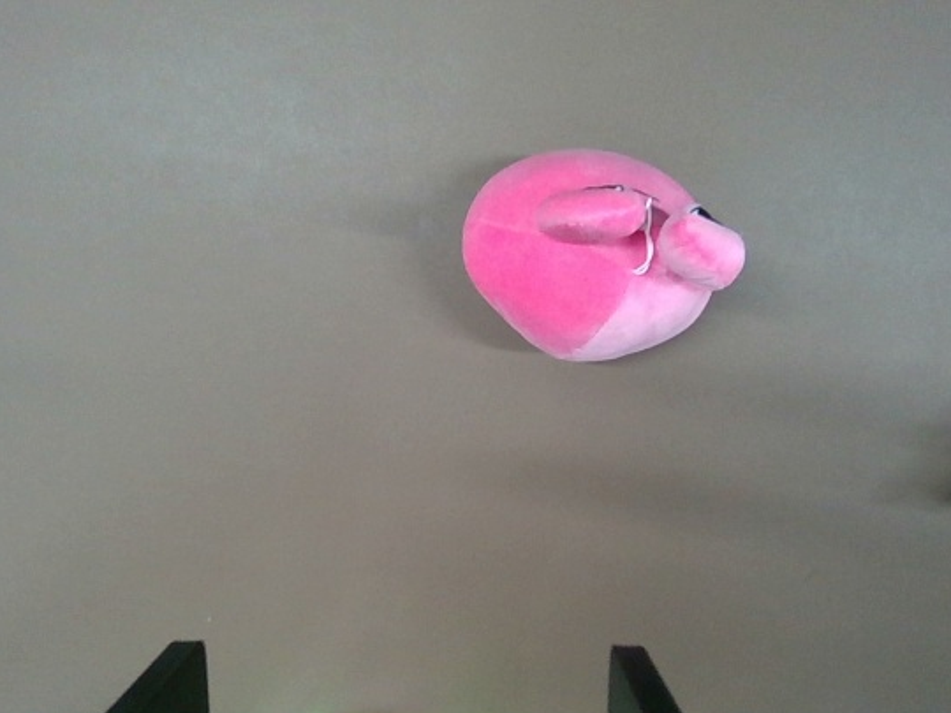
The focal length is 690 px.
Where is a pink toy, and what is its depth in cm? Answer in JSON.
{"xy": [594, 254], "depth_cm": 42.1}
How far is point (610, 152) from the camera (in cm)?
52.3
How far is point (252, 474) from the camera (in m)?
0.61
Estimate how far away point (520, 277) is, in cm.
44.6
